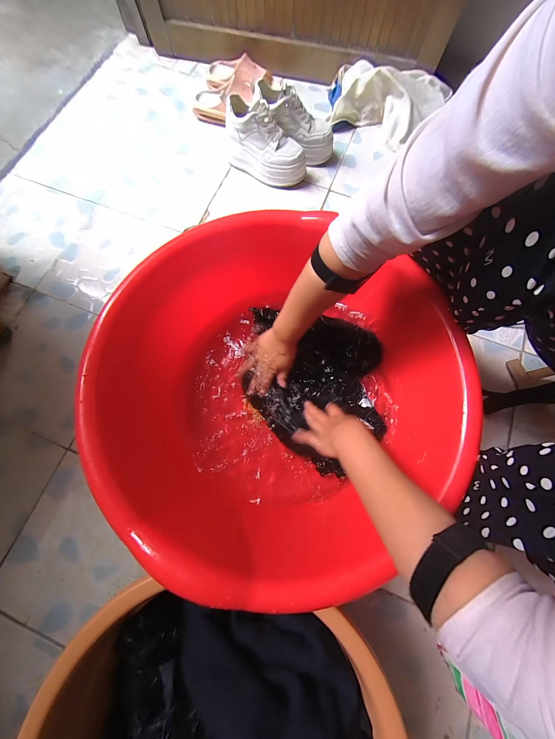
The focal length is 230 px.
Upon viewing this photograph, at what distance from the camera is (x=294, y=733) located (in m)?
0.281

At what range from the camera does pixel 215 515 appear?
401mm

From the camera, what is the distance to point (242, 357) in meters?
0.511

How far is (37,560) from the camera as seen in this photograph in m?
0.469

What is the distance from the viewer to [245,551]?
333 millimetres

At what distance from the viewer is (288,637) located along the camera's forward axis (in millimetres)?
331

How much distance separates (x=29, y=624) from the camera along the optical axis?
17.44 inches

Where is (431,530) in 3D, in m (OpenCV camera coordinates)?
(0.135, 0.141, 0.206)

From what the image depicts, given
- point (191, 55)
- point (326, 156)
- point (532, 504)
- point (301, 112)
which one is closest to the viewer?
point (532, 504)

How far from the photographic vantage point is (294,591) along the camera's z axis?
0.914 feet

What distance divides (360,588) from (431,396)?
285 millimetres

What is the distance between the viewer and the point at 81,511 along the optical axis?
489mm

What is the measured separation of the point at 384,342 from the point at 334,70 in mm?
1054

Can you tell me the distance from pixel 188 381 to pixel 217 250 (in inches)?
10.84

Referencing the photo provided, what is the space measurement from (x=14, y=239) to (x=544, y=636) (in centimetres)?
111.9

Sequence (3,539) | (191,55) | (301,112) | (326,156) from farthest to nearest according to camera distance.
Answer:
(191,55) → (326,156) → (301,112) → (3,539)

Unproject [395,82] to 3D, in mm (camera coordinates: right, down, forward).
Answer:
(346, -841, 689)

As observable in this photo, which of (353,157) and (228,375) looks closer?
(228,375)

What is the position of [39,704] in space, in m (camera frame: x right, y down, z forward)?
(-0.275, 0.388, 0.272)

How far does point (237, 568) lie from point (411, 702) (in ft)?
1.473

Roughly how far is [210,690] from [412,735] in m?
0.388

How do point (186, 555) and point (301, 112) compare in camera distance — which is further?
point (301, 112)

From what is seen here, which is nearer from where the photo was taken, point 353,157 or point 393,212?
point 393,212
